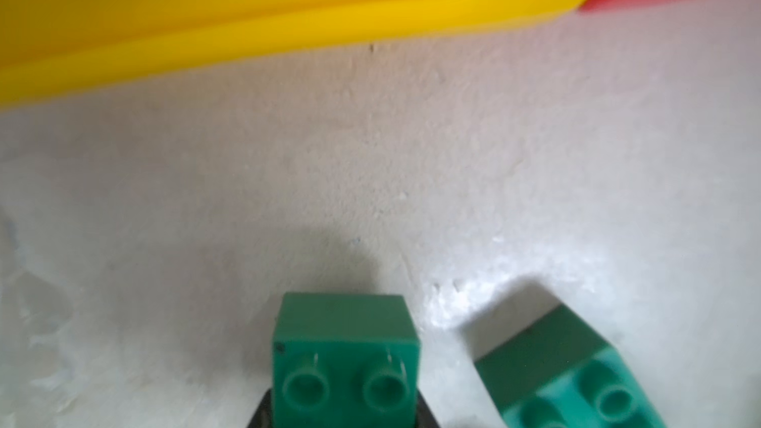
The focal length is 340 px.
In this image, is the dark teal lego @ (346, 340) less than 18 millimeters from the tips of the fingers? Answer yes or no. No.
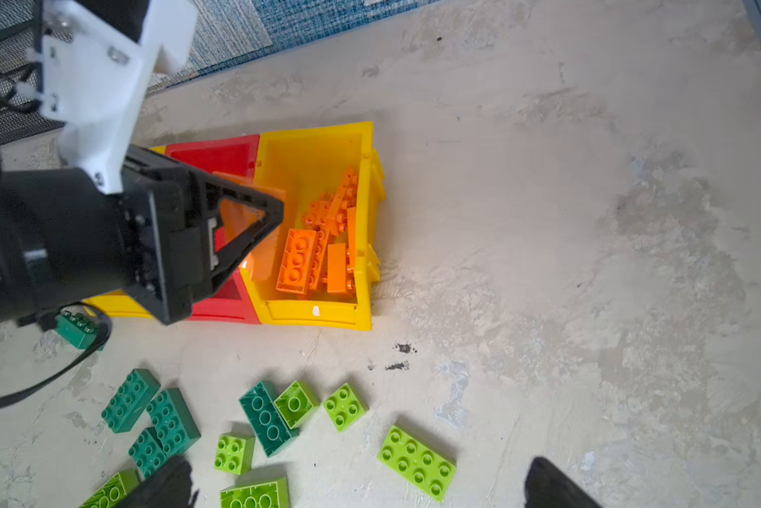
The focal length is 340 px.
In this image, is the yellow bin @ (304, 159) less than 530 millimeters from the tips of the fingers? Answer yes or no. Yes.
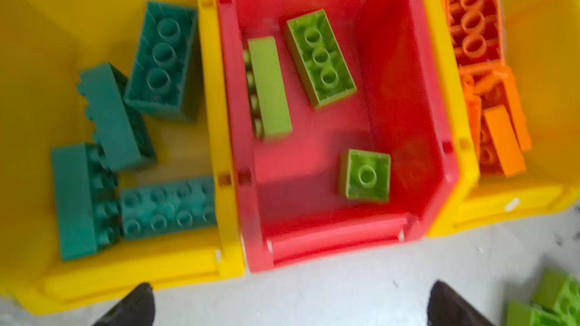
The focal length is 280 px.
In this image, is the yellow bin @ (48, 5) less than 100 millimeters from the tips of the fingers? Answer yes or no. No.
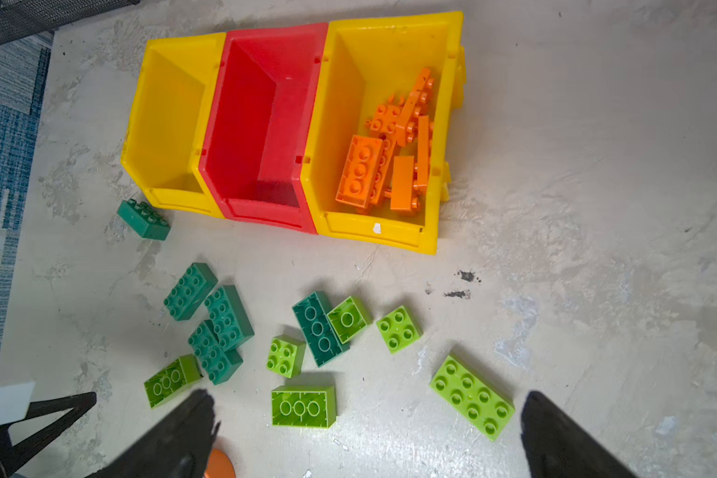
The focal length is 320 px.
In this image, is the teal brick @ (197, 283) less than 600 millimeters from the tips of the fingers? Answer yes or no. Yes.
